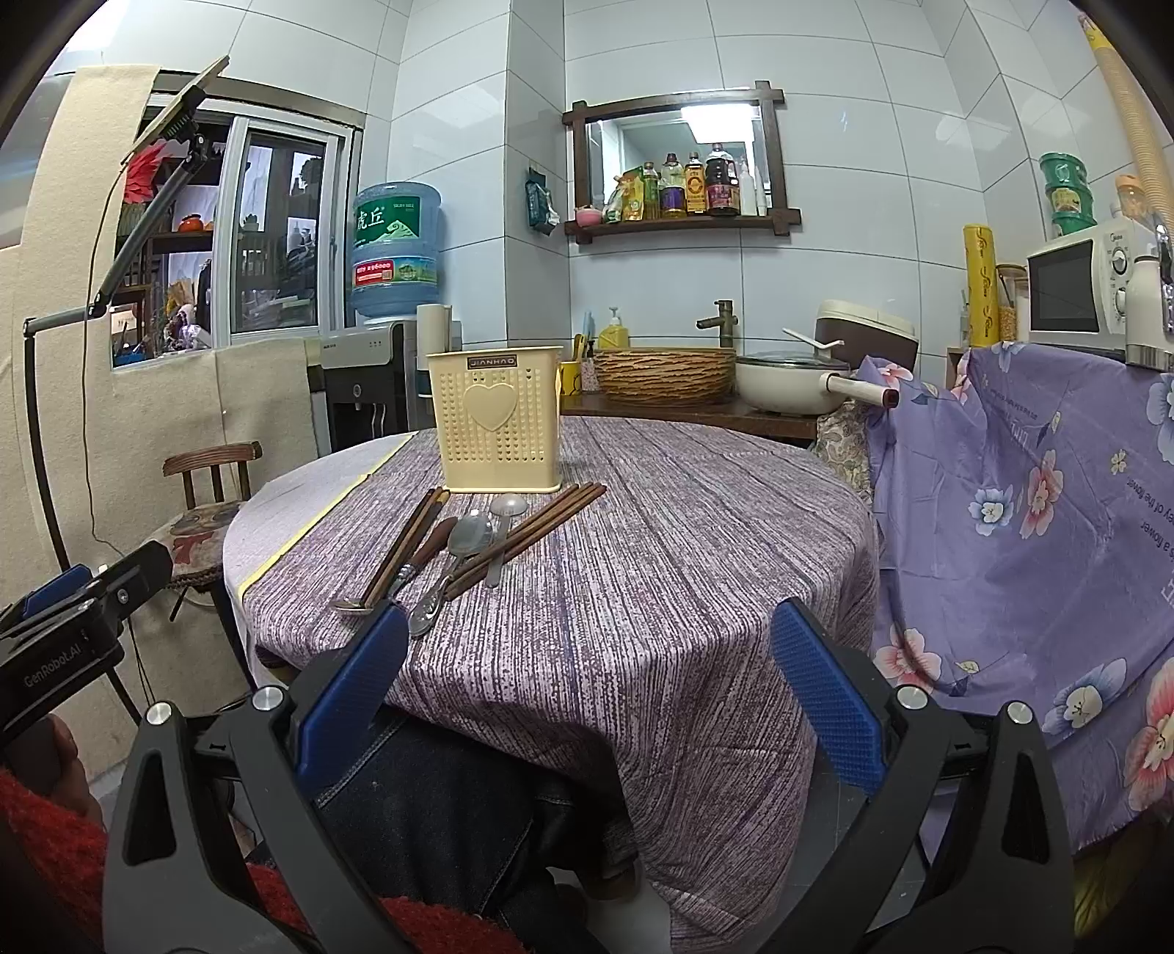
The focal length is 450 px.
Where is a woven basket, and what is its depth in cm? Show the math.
Pixel: (642, 376)
Edges: (665, 348), (665, 403)
Span in pixels = 403 - 348 = 55 px
True span ~ 13.0 cm
Distance from the camera = focal length * true span / span in pixels = 450 * 13.0 / 55 = 106.4 cm
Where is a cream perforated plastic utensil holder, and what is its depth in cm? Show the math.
Pixel: (495, 402)
Edges: (436, 420), (558, 420)
Span in pixels = 558 - 436 = 122 px
True span ~ 13.3 cm
Distance from the camera = focal length * true span / span in pixels = 450 * 13.3 / 122 = 49.1 cm
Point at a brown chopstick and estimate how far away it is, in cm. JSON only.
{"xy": [577, 498], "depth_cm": 44.8}
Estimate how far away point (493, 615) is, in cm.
26.1
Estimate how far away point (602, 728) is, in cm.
20.4
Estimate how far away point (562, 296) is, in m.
1.44
